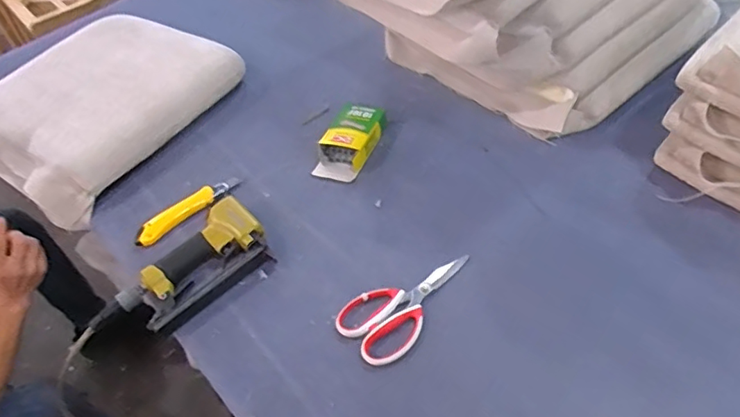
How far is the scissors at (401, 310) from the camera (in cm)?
69.8
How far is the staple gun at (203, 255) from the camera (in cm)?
75.3
